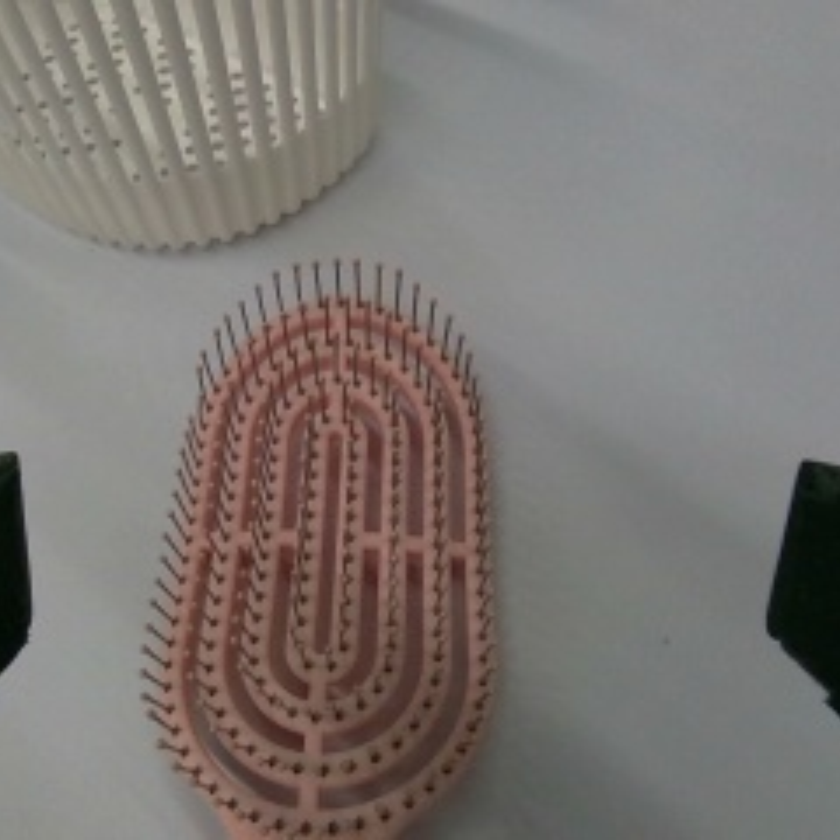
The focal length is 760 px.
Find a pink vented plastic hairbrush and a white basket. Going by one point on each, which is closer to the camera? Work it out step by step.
Pink vented plastic hairbrush: at (323, 652), depth ≈ 15.4 cm
White basket: at (166, 117), depth ≈ 17.9 cm
Compare the depths: 15.4 < 17.9
Closer to the camera: pink vented plastic hairbrush
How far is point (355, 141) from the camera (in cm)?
22.2
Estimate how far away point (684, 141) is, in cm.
23.0
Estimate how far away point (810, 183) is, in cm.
21.9
